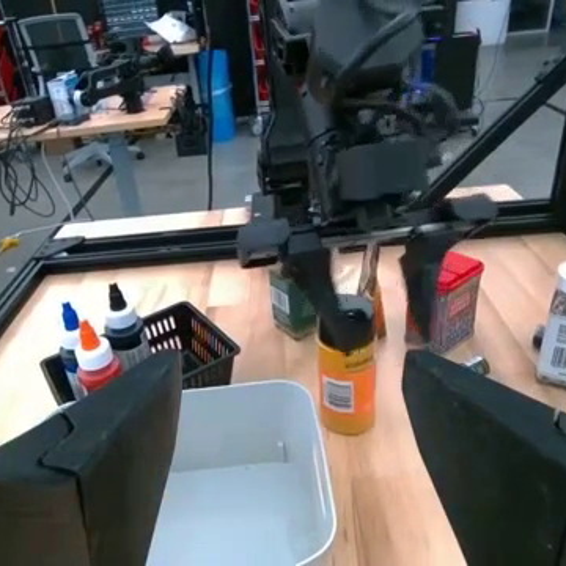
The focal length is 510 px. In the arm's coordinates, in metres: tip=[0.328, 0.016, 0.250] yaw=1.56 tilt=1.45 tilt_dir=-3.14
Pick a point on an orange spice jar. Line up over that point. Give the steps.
Orange spice jar: at (348, 378)
Going straight down, the gripper lands: below the picture
Gap right in the picture ~ 0.047 m
Gap up in the picture ~ 0.229 m
Picture right, in the arm's axes = (cos(yaw), sin(yaw)) = (cos(1.56), sin(1.56)) = (0.011, 1.000)
Picture up, in the arm's axes = (-sin(yaw), cos(yaw)) = (-1.000, 0.011)
Move = gap right * picture right + gap up * picture up = 0.047 * (0.011, 1.000) + 0.229 * (-1.000, 0.011) = (-0.228, 0.050) m
Goal = tip + move = (0.328, 0.016) + (-0.228, 0.050) = (0.100, 0.066) m
Distance to move = sqrt((-0.228)**2 + 0.050**2) = 0.233 m
Lined up already (within 0.02 m)? 0.233 >= 0.02, so no
